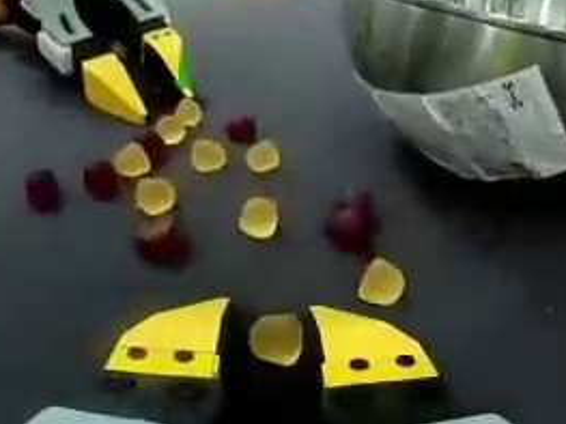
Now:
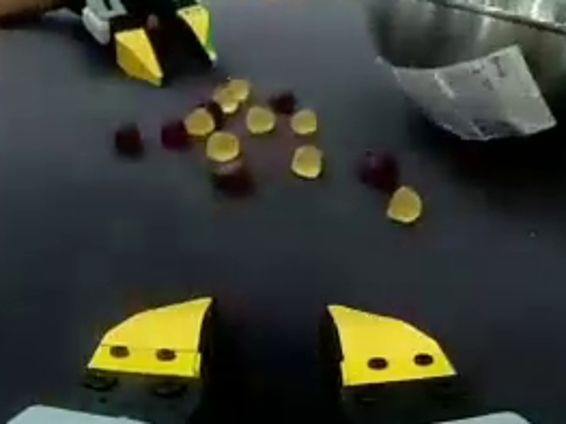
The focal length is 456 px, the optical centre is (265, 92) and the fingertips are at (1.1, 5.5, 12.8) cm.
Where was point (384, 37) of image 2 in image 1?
[360, 48]
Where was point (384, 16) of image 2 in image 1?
[361, 22]
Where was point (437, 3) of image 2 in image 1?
[427, 7]
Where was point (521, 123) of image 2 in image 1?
[538, 164]
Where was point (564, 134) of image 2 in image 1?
out of view
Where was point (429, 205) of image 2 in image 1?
[412, 274]
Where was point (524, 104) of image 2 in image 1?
[543, 142]
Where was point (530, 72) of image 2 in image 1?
[553, 102]
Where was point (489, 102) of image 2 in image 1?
[498, 138]
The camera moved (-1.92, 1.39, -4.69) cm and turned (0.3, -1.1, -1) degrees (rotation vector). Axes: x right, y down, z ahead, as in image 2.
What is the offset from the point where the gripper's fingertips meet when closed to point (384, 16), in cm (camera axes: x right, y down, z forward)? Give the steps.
Match in image 1: (361, 22)
Lens distortion: too large to triangulate
Depth by eye ≈ 24.1 cm
Right of the camera ≈ 6.5 cm
Down from the camera ≈ -4.2 cm
Offset = (right, down, depth) − fingertips = (6.5, -4.2, 24.1) − (1.1, 5.5, 12.8) = (5.4, -9.7, 11.3) cm
Between the fingers? no
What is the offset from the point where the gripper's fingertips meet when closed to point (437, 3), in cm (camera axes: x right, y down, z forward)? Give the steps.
Match in image 1: (427, 7)
Lens distortion: too large to triangulate
Depth by eye ≈ 20.1 cm
Right of the camera ≈ 8.1 cm
Down from the camera ≈ -4.2 cm
Offset = (right, down, depth) − fingertips = (8.1, -4.2, 20.1) − (1.1, 5.5, 12.8) = (7.0, -9.7, 7.3) cm
Between the fingers? no
